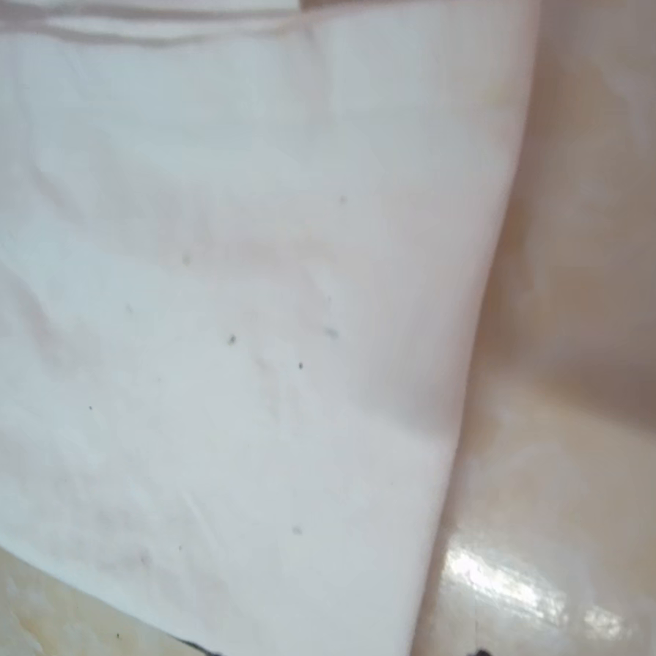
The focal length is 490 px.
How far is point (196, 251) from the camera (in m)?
0.157
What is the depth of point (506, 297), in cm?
14.1
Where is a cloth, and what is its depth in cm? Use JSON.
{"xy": [201, 203], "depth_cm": 15.2}
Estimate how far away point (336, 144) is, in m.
0.133
